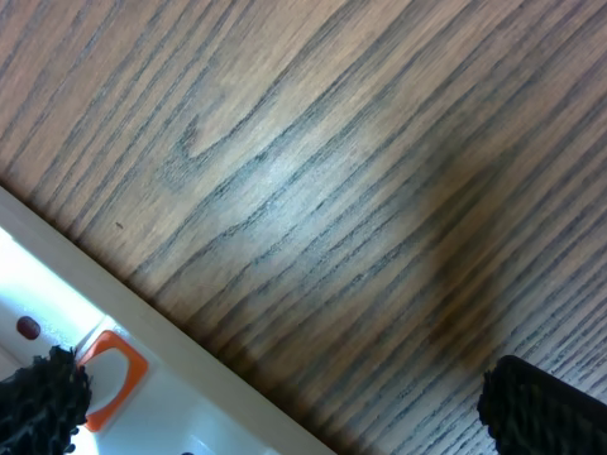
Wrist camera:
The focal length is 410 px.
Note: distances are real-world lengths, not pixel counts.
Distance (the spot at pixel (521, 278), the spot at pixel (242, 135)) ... 0.084 metres
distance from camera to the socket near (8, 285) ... 0.106 metres
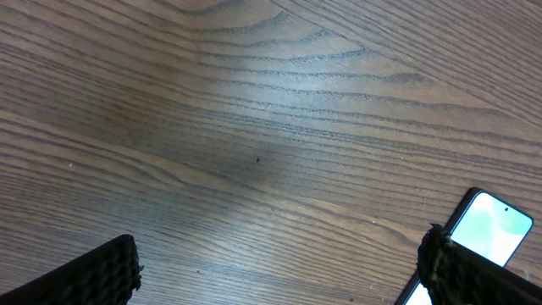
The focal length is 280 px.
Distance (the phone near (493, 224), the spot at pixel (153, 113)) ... 0.298 metres
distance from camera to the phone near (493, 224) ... 0.244 metres
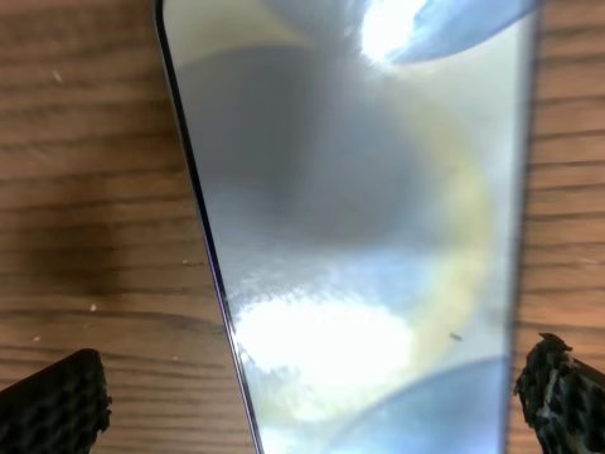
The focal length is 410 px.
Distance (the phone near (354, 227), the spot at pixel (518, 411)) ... 0.085 metres
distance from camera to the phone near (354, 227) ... 0.104 metres
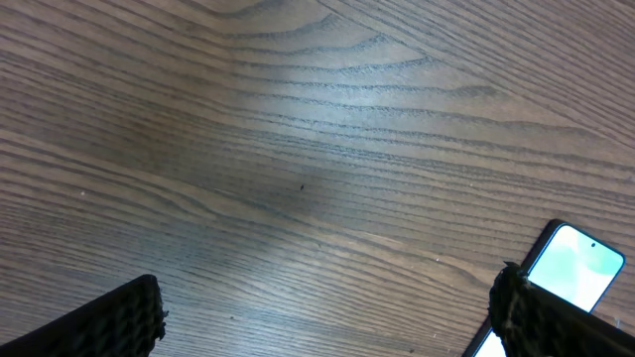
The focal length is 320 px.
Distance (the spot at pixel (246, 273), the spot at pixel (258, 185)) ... 0.059 metres
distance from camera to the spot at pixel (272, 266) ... 0.213 metres
